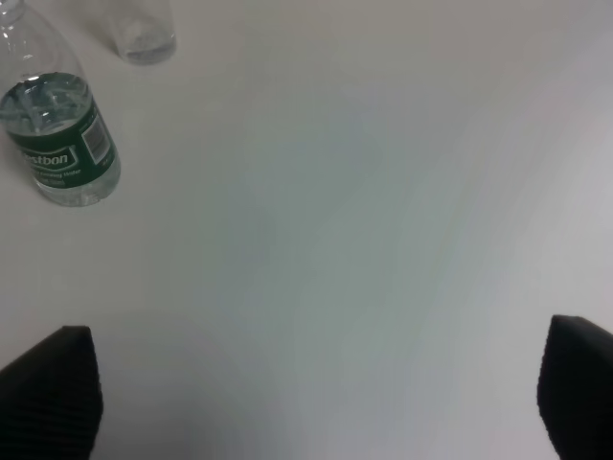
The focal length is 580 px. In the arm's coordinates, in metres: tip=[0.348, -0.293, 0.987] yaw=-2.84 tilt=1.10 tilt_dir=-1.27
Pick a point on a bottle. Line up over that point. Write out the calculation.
Bottle: at (57, 144)
Where the gripper would land: below the image
Gap right in the image ≈ -0.150 m
Gap up in the image ≈ 0.226 m
Image right, in the arm's axes = (cos(yaw), sin(yaw)) = (cos(-2.84), sin(-2.84)) = (-0.955, -0.297)
Image up, in the arm's axes = (-sin(yaw), cos(yaw)) = (0.297, -0.955)
Move = gap right × image right + gap up × image up = -0.150 × (-0.955, -0.297) + 0.226 × (0.297, -0.955) = (0.210, -0.171) m
Goal = tip + move = (0.348, -0.293) + (0.210, -0.171) = (0.558, -0.464) m
Distance to move = √(0.210² + (-0.171)²) = 0.271 m
Lined up to begin with (within 0.02 m)? 0.271 ≥ 0.02, so no
